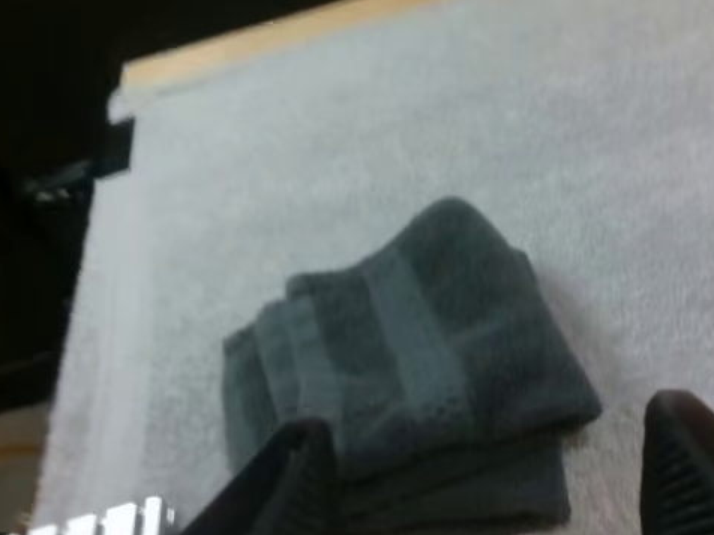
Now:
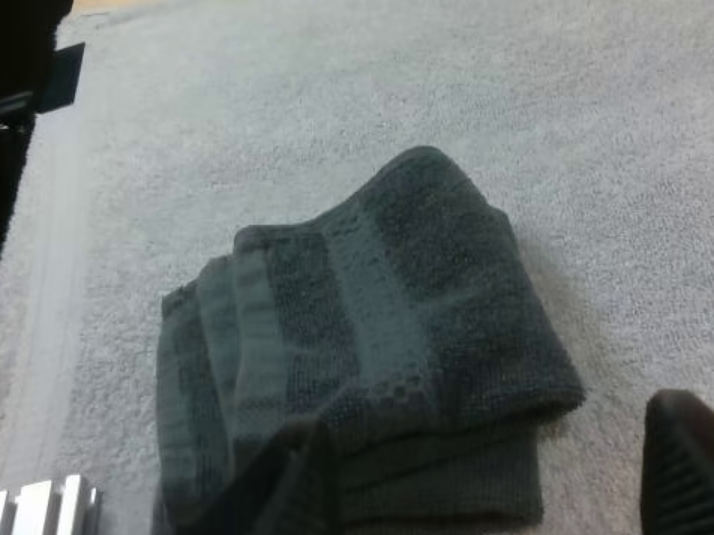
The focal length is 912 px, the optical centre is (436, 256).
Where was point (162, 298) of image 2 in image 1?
[222, 340]
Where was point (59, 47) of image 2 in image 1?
[113, 119]
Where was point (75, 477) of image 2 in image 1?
[155, 499]
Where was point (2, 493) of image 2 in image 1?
[90, 517]
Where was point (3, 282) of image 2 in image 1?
[77, 332]
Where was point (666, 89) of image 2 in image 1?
[664, 136]
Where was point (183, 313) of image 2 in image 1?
[243, 353]
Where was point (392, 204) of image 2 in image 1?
[424, 248]
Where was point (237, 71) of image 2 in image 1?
[276, 135]
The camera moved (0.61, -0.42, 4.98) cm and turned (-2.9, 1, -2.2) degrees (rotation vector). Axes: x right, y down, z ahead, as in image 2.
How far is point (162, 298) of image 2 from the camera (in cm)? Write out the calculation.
Same point in image 1: (222, 340)
Lens distortion: small
With the camera's turn undone = (222, 340) rotated by (2.9, -1, 2.2) degrees = (204, 285)
Parallax in x = 204 − 162 = 42 px
Pixels from centre = 204 − 436 = -232 px
Depth = (focal length × move right − pixels from centre × move ahead) / parallax = (912 × 0.61 − (-232) × 4.98) / 42 = (556.32 − (-1155.36)) / 42 = 1711.68 / 42 = 40.8 cm
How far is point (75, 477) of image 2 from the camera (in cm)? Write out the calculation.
Same point in image 1: (155, 499)
Lens distortion: small
With the camera's turn undone = (155, 499) rotated by (2.9, -1, 2.2) degrees = (133, 440)
Parallax in x = 133 − 75 = 58 px
Pixels from centre = 133 − 436 = -303 px
Depth = (focal length × move right − pixels from centre × move ahead) / parallax = (912 × 0.61 − (-303) × 4.98) / 58 = (556.32 − (-1508.94)) / 58 = 2065.26 / 58 = 35.6 cm
